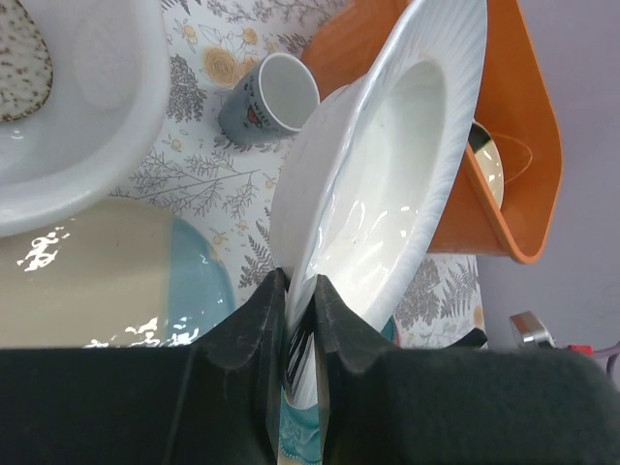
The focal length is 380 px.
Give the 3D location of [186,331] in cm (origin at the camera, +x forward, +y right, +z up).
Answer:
(32.2, -9.8, -8.1)

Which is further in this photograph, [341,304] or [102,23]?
[102,23]

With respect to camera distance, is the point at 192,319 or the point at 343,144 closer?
the point at 343,144

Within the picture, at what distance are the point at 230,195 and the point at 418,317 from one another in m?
0.361

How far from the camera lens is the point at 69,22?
24.9 centimetres

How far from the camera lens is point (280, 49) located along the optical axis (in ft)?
1.430

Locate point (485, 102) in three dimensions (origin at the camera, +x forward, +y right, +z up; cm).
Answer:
(58.7, 28.6, 20.9)

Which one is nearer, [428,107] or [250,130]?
[428,107]

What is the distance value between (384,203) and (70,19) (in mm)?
237

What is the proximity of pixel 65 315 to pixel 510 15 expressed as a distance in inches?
23.78

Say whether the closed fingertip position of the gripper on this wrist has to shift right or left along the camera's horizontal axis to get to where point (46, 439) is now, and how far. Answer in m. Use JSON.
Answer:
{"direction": "left", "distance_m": 0.019}

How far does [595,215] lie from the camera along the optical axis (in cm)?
60.9

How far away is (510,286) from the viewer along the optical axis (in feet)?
2.378

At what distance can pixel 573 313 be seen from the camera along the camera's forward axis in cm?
65.4

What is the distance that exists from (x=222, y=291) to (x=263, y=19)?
0.303 metres

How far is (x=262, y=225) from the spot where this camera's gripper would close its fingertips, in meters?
0.259

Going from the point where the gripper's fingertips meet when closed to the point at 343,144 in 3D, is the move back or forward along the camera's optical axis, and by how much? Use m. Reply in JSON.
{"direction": "back", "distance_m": 0.033}

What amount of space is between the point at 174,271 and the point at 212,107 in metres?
0.168

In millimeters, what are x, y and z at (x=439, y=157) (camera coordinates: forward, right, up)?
(216, 78, 45)

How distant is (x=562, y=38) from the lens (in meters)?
0.609

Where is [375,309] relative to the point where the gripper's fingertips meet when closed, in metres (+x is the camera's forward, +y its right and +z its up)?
(0.072, 0.044, -0.025)

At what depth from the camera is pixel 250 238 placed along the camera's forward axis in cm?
39.3

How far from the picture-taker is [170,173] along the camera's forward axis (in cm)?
34.1

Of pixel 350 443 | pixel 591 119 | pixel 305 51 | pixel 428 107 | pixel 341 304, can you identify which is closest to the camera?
pixel 350 443

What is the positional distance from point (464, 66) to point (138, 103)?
0.518ft

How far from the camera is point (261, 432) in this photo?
0.072 meters

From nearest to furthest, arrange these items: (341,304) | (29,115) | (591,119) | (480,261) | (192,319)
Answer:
(341,304) < (29,115) < (192,319) < (591,119) < (480,261)
